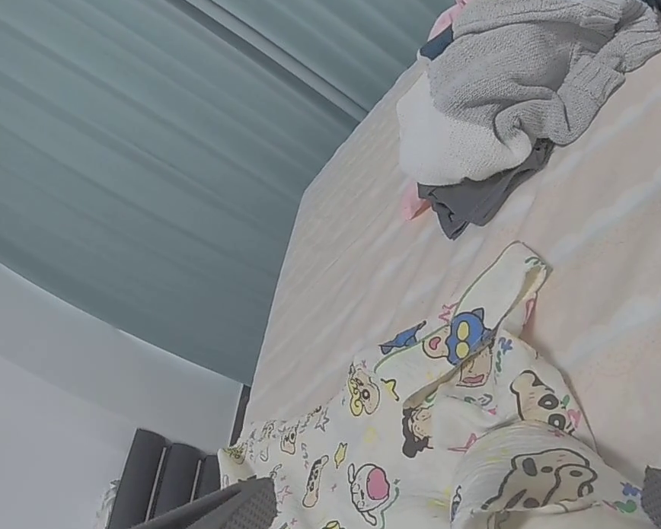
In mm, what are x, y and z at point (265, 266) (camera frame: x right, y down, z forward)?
(-301, 9, 1867)

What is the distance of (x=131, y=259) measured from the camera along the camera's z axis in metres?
1.853

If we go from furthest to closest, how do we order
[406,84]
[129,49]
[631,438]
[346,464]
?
[129,49] → [406,84] → [346,464] → [631,438]

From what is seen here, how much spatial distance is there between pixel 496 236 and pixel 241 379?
7.289 ft

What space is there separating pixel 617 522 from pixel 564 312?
0.122 meters

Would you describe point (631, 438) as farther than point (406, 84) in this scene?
No

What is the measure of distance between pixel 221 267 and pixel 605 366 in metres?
1.833

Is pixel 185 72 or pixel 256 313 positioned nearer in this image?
pixel 185 72

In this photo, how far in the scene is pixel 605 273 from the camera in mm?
188

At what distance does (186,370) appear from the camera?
7.116 feet

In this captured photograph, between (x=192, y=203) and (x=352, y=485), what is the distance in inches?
61.67

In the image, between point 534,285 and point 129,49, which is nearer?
point 534,285

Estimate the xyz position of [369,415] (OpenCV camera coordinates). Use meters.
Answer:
(0.029, 0.128, 0.322)

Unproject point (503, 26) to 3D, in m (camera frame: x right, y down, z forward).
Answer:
(0.137, -0.211, 0.289)

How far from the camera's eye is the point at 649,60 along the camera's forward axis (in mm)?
229

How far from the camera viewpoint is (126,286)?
6.360 feet

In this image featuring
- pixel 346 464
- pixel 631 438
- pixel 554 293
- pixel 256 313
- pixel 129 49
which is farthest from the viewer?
pixel 256 313

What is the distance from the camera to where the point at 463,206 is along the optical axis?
0.333m

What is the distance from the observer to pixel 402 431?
10.99 inches

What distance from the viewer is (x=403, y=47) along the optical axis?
123.4 cm

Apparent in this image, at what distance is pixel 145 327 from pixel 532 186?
2170mm

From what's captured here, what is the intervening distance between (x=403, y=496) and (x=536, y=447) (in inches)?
5.29

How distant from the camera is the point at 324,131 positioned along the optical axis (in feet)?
4.733
